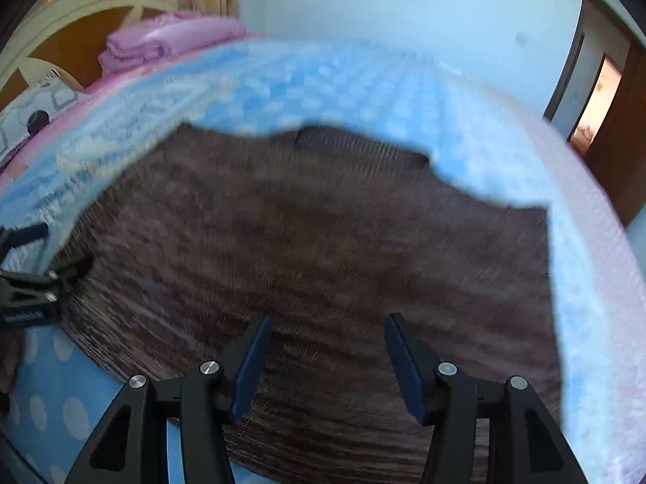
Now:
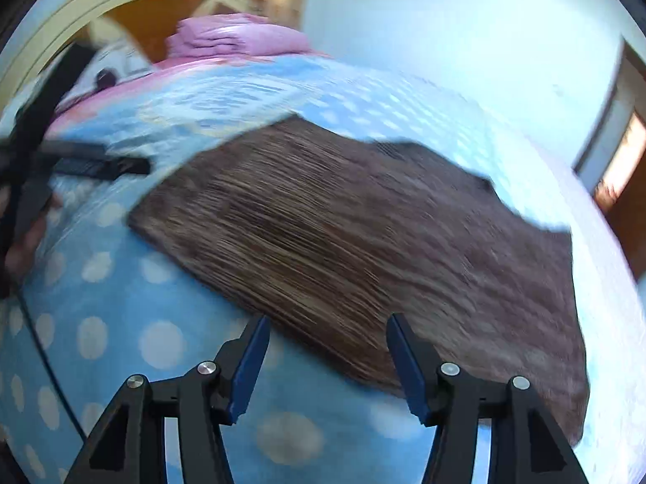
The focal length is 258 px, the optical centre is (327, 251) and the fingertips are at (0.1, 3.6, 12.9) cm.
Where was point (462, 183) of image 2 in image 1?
[385, 165]
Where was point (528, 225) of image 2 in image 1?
[484, 206]
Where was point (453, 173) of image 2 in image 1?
[374, 153]
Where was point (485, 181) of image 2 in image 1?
[421, 155]
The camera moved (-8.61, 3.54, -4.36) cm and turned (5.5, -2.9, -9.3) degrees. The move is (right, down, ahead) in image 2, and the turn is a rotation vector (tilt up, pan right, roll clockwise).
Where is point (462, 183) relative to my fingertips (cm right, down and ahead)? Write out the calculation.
In image 1: (385, 165)
Lens distortion: too large to triangulate
Depth by eye ~ 26.6 cm
Right of the camera ~ 16.0 cm
Down from the camera ~ -8.0 cm
Offset = (right, down, depth) - fingertips = (16.0, -8.0, 26.6) - (0.1, 3.6, 12.9) = (15.9, -11.6, 13.7) cm
Between the fingers? no
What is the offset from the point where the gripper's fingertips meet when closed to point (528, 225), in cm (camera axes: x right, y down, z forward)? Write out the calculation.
In image 1: (484, 206)
Lens distortion: too large to triangulate
Depth by eye ~ 22.9 cm
Right of the camera ~ 23.3 cm
Down from the camera ~ -3.0 cm
Offset = (right, down, depth) - fingertips = (23.3, -3.0, 22.9) - (0.1, 3.6, 12.9) = (23.2, -6.6, 10.0) cm
Between the fingers? no
